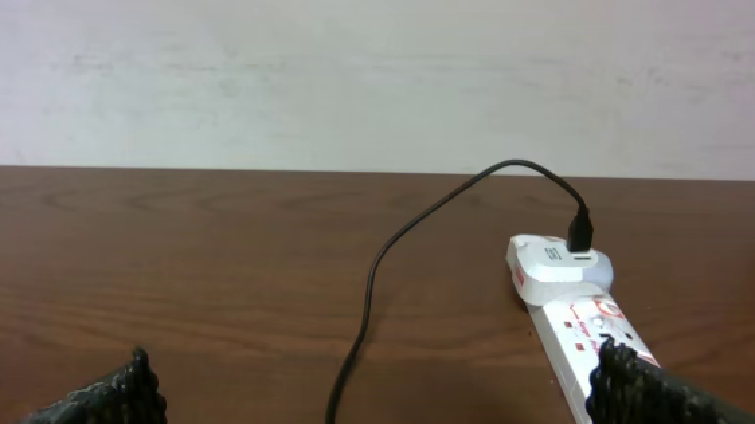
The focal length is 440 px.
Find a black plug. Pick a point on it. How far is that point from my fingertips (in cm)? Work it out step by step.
Where the fingertips would meet: pixel (367, 399), depth ≈ 9.5 cm
Black plug: pixel (579, 240), depth ≈ 33.5 cm
Ahead = object depth - fingertip depth = 33.5 - 9.5 = 24.0 cm
Right of the fingertips ≈ 16.3 cm
Down from the fingertips ≈ -3.4 cm
Total distance = √(ahead² + right² + down²) = √(24.0² + 16.3² + (-3.4)²) = 29.2 cm
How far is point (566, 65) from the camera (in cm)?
53.5
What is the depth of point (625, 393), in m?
0.083
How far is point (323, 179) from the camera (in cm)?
59.6
